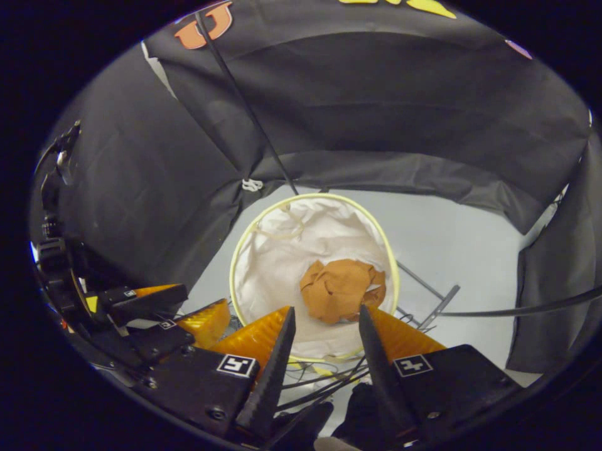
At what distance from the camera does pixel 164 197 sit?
0.875 m

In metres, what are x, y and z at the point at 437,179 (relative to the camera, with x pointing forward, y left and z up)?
(0.751, -0.616, 0.251)

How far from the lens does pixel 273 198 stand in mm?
1085

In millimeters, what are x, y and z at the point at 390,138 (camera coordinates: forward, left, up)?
(682, -344, 402)

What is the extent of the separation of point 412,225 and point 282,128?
749 millimetres

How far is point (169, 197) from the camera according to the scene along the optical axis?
2.943 feet

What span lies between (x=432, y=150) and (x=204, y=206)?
1.179 metres

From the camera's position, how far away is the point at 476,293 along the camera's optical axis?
499mm

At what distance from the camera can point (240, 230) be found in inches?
43.59

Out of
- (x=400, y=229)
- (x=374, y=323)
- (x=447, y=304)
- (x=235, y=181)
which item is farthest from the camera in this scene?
(x=235, y=181)

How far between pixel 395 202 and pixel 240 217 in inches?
32.27

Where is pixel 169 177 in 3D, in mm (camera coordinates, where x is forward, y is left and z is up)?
(808, 652, 266)

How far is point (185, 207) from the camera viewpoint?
3.249 feet

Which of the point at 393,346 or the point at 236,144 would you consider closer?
the point at 393,346

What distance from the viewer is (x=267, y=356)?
0.083m

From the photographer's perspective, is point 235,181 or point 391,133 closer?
point 391,133

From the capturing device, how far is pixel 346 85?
0.502m

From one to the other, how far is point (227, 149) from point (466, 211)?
120.1 centimetres

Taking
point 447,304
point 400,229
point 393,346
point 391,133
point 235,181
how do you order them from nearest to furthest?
point 393,346 < point 447,304 < point 391,133 < point 400,229 < point 235,181

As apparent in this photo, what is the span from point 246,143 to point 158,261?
940 mm

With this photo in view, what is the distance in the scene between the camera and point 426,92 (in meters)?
0.413

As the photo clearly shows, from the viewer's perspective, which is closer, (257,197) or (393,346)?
(393,346)

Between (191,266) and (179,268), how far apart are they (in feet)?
0.301
